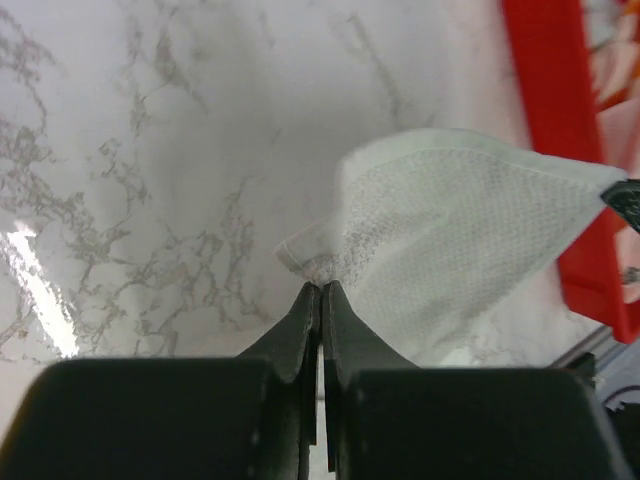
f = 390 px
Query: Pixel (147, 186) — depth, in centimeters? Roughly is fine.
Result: 25 centimeters
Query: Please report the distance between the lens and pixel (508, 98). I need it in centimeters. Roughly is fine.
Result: 40 centimeters
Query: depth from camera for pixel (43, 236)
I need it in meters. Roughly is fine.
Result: 0.23 meters
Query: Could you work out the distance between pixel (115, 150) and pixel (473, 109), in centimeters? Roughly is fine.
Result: 31 centimeters
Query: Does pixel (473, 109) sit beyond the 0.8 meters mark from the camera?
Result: no
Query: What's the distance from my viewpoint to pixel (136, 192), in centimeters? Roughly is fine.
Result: 25 centimeters
